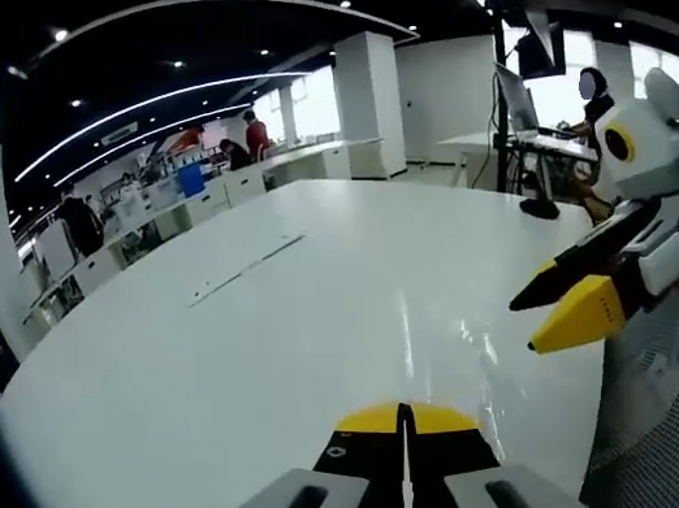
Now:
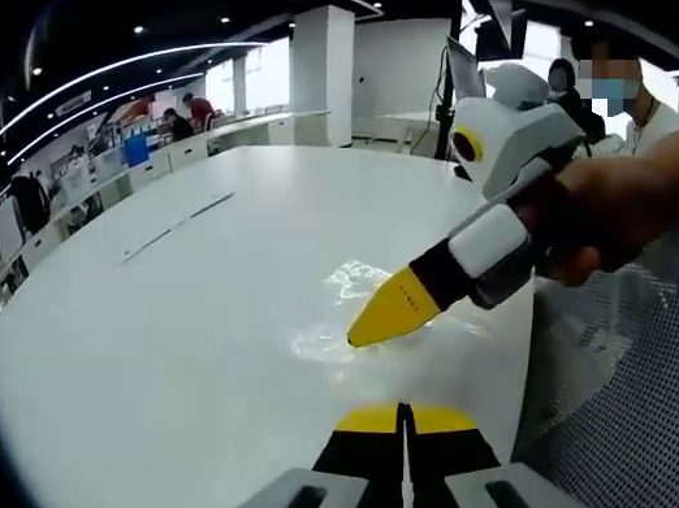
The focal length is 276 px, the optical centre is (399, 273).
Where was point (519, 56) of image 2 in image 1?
[563, 71]
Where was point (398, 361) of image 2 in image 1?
[491, 404]
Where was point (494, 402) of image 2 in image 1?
[572, 435]
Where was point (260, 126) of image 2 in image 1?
[315, 156]
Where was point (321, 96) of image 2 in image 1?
[372, 123]
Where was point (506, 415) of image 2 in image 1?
[581, 446]
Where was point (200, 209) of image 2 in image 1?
[274, 249]
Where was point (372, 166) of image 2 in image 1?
[440, 202]
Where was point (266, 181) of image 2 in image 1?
[336, 219]
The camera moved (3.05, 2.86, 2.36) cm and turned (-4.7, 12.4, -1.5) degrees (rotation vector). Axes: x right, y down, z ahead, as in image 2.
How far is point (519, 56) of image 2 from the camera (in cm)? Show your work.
In image 1: (563, 71)
Lens distortion: too large to triangulate
Estimated depth ≈ 107.2 cm
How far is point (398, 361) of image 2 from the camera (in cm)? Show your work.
In image 1: (491, 404)
Lens distortion: too large to triangulate
Estimated depth ≈ 21.2 cm
